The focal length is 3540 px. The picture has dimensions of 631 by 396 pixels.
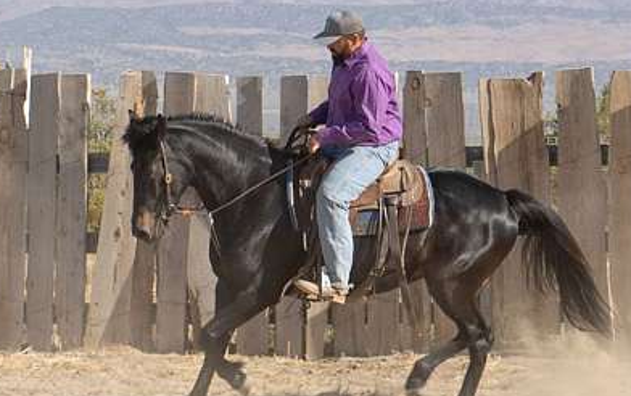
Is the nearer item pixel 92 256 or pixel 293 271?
pixel 293 271

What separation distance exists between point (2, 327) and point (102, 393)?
3182 mm

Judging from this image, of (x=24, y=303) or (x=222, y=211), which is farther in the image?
(x=24, y=303)

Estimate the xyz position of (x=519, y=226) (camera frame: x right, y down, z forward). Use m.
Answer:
(1.23, 0.17, 21.41)

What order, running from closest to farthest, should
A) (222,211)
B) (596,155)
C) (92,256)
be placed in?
(222,211) < (596,155) < (92,256)

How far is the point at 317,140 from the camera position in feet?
65.7

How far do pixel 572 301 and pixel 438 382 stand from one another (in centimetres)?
163

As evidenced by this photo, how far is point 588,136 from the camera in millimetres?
23993

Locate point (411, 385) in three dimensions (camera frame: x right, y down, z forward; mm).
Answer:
(560, 1096, 20692)

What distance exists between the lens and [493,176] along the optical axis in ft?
80.1

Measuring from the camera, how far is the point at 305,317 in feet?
81.5

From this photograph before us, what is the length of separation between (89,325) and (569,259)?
4777 mm

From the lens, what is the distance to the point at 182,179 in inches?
788

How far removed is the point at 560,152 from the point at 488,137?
584mm

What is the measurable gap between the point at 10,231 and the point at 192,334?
4.85ft

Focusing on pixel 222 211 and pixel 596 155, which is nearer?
pixel 222 211

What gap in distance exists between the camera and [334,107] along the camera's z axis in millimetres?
20215

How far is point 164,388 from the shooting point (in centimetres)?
2260

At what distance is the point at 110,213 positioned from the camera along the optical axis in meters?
24.9

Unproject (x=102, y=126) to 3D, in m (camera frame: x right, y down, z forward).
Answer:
(-2.67, -0.90, 44.40)

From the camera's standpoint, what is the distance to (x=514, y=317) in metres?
24.5

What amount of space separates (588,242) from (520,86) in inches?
46.1

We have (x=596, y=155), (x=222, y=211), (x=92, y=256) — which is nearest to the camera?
(x=222, y=211)
